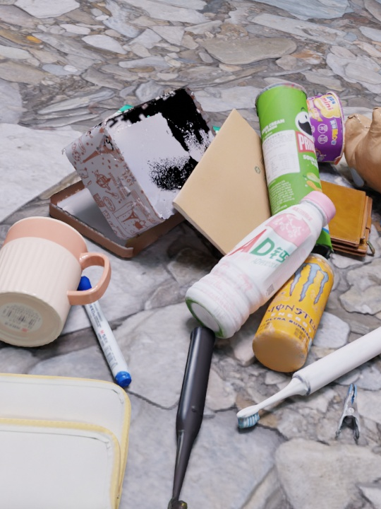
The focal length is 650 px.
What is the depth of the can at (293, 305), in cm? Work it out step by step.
Edges: (314, 253), (272, 370)
True size across the line of sight ~ 13.6 cm
Apparent size = sqrt((314 - 272)**2 + (370 - 253)**2) = 124 px
Distance from the camera = focal length * true size / apparent size = 650 * 13.6 / 124 = 71.3 cm
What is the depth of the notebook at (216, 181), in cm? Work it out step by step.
Edges: (257, 131), (178, 212)
True size across the line of sight ~ 14.1 cm
Apparent size = sqrt((257 - 178)**2 + (212 - 131)**2) = 113 px
Distance from the camera = focal length * true size / apparent size = 650 * 14.1 / 113 = 81.1 cm
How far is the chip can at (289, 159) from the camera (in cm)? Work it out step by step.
Edges: (285, 83), (314, 252)
True size across the line of sight ~ 21.9 cm
Apparent size = sqrt((314 - 285)**2 + (252 - 83)**2) = 171 px
Distance from the camera = focal length * true size / apparent size = 650 * 21.9 / 171 = 83.2 cm
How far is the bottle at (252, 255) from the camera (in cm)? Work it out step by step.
Edges: (328, 196), (201, 324)
True size across the line of sight ~ 19.7 cm
Apparent size = sqrt((328 - 201)**2 + (324 - 196)**2) = 180 px
Distance from the camera = focal length * true size / apparent size = 650 * 19.7 / 180 = 71.1 cm
